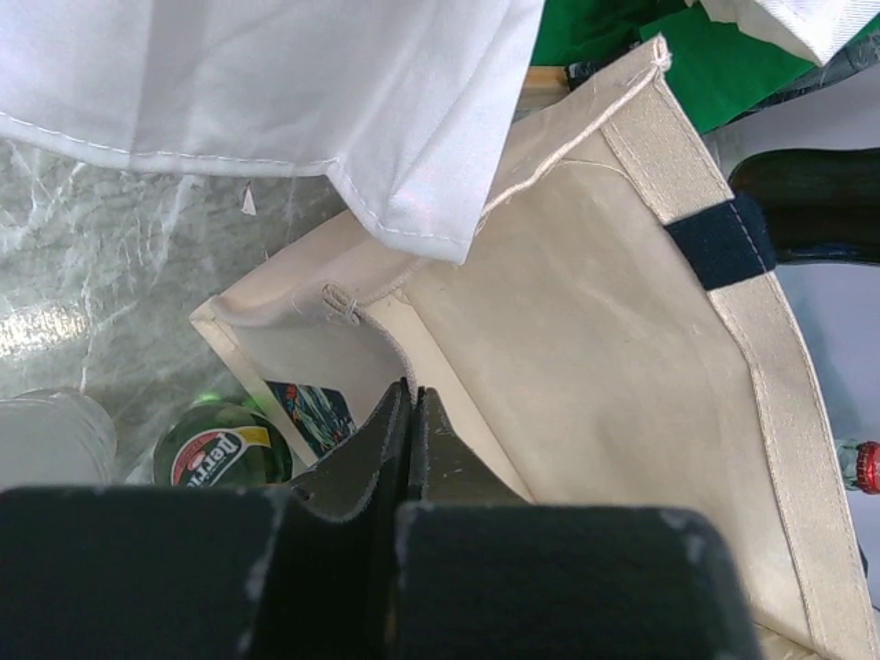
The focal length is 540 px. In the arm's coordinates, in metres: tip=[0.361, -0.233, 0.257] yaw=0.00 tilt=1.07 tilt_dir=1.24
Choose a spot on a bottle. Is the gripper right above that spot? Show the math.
Bottle: pixel (222, 443)
Where the gripper would land: (317, 392)
Gap right in the picture ≈ -0.031 m
Gap up in the picture ≈ -0.024 m
Picture right, in the arm's axes = (cos(yaw), sin(yaw)) = (cos(0.00), sin(0.00)) = (1.000, 0.000)
Picture up, in the arm's axes = (-sin(yaw), cos(yaw)) = (0.000, 1.000)
Move = gap right · picture right + gap up · picture up = -0.031 · (1.000, 0.000) + (-0.024) · (0.000, 1.000) = (-0.031, -0.024) m
Target = tip + move = (0.361, -0.233) + (-0.031, -0.024) = (0.330, -0.257) m
Length of the move = √((-0.031)² + (-0.024)²) = 0.039 m
Lined up (within 0.02 m)? 0.039 ≥ 0.02, so no
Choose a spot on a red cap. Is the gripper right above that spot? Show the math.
Red cap: pixel (869, 450)
Where the gripper would land: (317, 392)
Gap right in the picture ≈ 0.273 m
Gap up in the picture ≈ -0.028 m
Picture right, in the arm's axes = (cos(yaw), sin(yaw)) = (cos(0.00), sin(0.00)) = (1.000, 0.000)
Picture up, in the arm's axes = (-sin(yaw), cos(yaw)) = (0.000, 1.000)
Move = gap right · picture right + gap up · picture up = 0.273 · (1.000, 0.000) + (-0.028) · (0.000, 1.000) = (0.273, -0.028) m
Target = tip + move = (0.361, -0.233) + (0.273, -0.028) = (0.634, -0.261) m
Length of the move = √(0.273² + (-0.028)²) = 0.274 m
Lined up (within 0.02 m)? 0.274 ≥ 0.02, so no
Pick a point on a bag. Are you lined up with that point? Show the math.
Bag: pixel (612, 351)
Where the gripper would land: (317, 392)
Gap right in the picture ≈ 0.165 m
Gap up in the picture ≈ 0.024 m
Picture right, in the arm's axes = (cos(yaw), sin(yaw)) = (cos(0.00), sin(0.00)) = (1.000, 0.000)
Picture up, in the arm's axes = (-sin(yaw), cos(yaw)) = (0.000, 1.000)
Move = gap right · picture right + gap up · picture up = 0.165 · (1.000, 0.000) + 0.024 · (0.000, 1.000) = (0.165, 0.024) m
Target = tip + move = (0.361, -0.233) + (0.165, 0.024) = (0.526, -0.209) m
Length of the move = √(0.165² + 0.024²) = 0.167 m
Lined up (within 0.02 m)? 0.167 ≥ 0.02, so no
